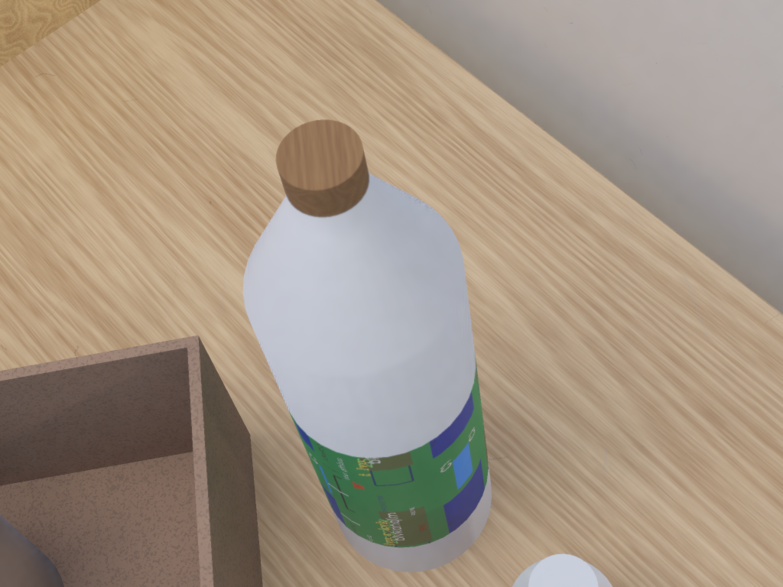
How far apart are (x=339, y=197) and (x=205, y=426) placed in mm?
210

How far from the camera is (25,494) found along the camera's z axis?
0.70 metres

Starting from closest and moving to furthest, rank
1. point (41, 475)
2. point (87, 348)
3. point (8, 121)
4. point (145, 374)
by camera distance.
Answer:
1. point (145, 374)
2. point (41, 475)
3. point (87, 348)
4. point (8, 121)

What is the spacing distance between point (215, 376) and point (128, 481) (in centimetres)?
11.1

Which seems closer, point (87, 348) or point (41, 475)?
point (41, 475)

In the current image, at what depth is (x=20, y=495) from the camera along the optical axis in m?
0.70

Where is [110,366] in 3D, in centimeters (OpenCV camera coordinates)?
(-14.1, 3.7, 60.5)

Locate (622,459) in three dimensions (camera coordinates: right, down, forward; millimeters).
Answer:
(128, 92, 670)

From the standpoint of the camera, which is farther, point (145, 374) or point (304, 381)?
point (145, 374)

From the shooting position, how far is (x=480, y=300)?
2.405 ft

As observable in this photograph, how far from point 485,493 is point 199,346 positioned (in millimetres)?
168

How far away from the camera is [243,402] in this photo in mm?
716

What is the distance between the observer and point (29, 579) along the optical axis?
2.015ft

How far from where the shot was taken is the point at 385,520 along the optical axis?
58.5 cm

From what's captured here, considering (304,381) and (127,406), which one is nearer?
(304,381)

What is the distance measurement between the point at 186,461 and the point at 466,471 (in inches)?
7.72

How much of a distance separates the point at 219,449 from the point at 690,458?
258mm

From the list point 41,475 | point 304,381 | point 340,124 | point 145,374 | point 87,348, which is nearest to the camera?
point 340,124

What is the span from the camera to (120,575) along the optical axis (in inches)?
26.23

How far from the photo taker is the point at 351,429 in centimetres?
49.6

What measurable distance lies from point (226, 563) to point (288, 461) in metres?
0.13

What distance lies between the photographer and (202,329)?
2.447 feet

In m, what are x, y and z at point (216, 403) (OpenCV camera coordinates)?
(-0.089, 0.056, 0.617)
